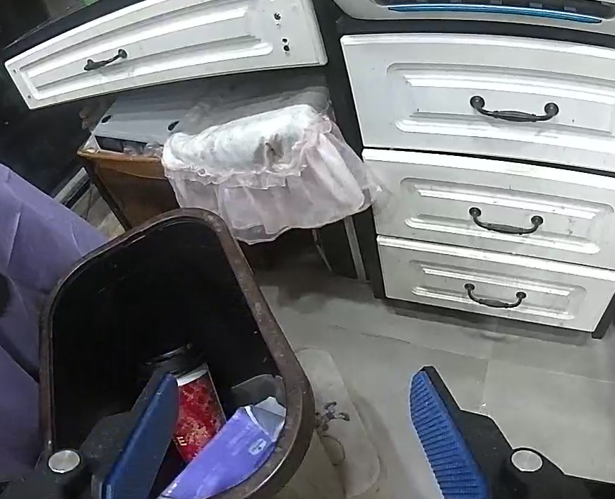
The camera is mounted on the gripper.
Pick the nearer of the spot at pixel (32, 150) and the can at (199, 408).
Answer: the can at (199, 408)
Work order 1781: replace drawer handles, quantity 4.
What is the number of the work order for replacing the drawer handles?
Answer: The work order number is 1781.
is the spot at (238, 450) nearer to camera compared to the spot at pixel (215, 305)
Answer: yes
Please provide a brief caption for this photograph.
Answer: Gripper beside an open bin and white drawers
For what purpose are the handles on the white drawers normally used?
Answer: They are normally used for pulling the drawers open and pushing them closed.
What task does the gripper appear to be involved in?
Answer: The gripper appears to be placing items into a waste bin or retrieving them from it.
